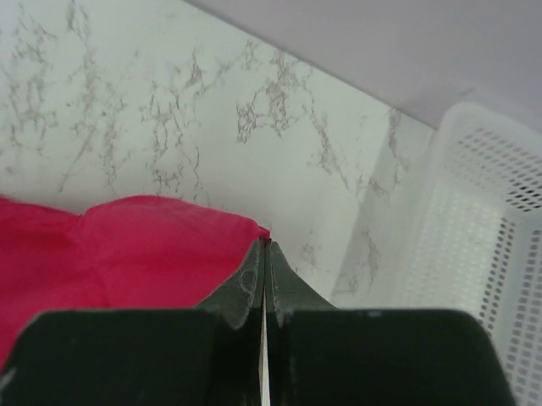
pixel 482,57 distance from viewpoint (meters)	0.32
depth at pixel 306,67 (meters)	0.43
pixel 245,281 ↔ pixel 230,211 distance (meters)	0.28
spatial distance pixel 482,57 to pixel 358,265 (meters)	0.25
